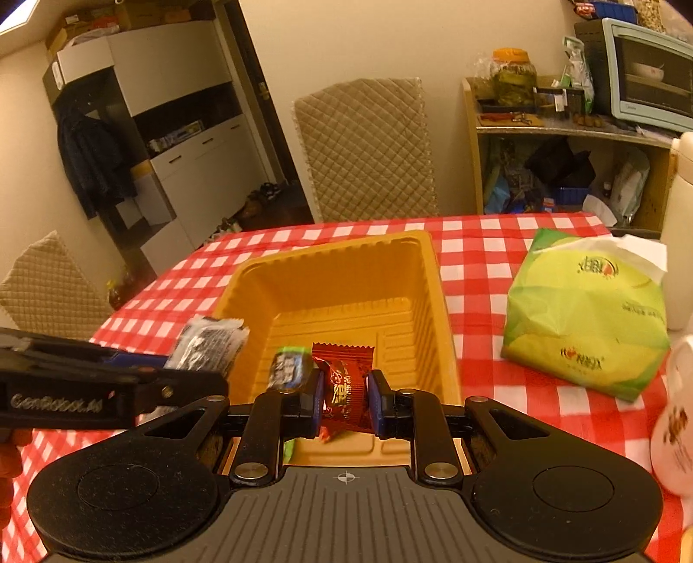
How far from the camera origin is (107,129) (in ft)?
5.276

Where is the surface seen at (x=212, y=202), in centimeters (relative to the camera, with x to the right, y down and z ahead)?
(-111.0, -80.5, 243.7)

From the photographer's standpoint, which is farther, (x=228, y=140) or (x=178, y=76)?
(x=228, y=140)

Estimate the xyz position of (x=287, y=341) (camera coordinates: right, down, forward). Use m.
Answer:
(-0.062, 0.044, 0.342)

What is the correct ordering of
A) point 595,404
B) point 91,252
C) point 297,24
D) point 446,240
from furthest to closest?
1. point 91,252
2. point 297,24
3. point 446,240
4. point 595,404

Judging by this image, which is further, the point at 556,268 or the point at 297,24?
the point at 297,24

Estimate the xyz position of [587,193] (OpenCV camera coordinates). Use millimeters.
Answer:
(758, -332, 767)

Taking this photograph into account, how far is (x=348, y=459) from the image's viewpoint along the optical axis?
22.4 cm

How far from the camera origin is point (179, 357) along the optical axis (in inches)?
6.63

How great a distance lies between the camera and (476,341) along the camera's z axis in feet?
0.908

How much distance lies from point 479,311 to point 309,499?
0.948 feet

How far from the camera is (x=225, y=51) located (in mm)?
2210

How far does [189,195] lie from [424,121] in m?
1.996

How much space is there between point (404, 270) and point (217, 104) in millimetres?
3026

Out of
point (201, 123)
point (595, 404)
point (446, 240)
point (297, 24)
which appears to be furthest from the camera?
point (201, 123)

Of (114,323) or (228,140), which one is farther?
(228,140)

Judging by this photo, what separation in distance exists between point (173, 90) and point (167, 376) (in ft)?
8.972

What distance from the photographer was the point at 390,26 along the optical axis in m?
0.809

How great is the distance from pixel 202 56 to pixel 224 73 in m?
0.313

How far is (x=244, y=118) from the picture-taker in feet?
8.695

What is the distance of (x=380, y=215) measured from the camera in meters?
1.096

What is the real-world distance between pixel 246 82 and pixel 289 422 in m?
3.348

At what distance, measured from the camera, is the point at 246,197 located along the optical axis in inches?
111.62
